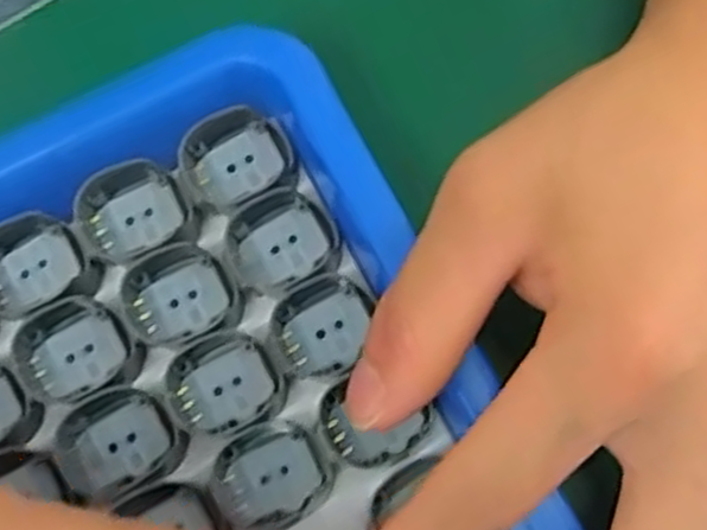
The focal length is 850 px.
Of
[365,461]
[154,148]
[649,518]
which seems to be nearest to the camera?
[649,518]

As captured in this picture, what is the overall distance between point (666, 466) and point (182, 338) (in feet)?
0.42

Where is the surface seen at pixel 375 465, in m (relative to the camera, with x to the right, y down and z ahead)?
(0.006, 0.051, 0.214)

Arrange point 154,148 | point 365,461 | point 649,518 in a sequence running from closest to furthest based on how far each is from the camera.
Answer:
point 649,518, point 365,461, point 154,148

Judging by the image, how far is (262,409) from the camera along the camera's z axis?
224 mm

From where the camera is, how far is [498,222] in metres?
0.17

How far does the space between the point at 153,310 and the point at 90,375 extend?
23mm

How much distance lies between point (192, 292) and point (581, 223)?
113 millimetres

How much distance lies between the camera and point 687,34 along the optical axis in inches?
6.97

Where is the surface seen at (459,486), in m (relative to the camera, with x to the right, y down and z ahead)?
(0.021, 0.044, 0.166)

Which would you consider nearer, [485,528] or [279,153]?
[485,528]

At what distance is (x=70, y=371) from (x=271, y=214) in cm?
6.5

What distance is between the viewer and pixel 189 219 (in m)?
0.24

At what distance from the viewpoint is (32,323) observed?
237 millimetres

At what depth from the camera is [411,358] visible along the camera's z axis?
0.17 metres

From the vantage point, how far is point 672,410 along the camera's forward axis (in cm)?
15.1

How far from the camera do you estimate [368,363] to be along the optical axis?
183 mm

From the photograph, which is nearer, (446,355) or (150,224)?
(446,355)

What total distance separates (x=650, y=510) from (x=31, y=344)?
16.2 cm

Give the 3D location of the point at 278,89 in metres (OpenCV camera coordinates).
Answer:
(-0.018, -0.044, 0.229)

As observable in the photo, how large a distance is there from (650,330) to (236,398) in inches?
4.58

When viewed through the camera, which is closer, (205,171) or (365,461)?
(365,461)

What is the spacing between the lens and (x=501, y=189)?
0.555 ft
